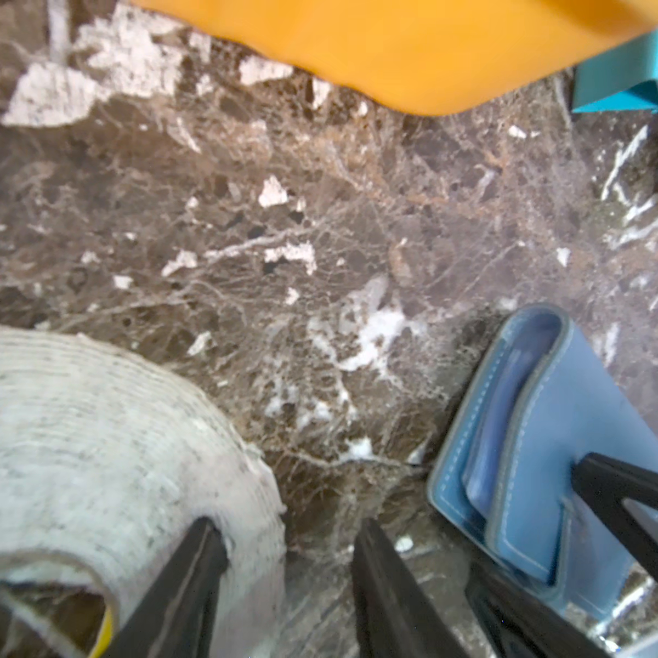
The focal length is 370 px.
In this image, the blue binder clip at <637, 76> sits on the gripper's right.
Viewed through the wrist-mounted camera, the blue binder clip at <637, 76> is displaced vertically from the gripper's boresight by 10.3 cm up.
The depth of the blue binder clip at <637, 76> is 12.8 cm.
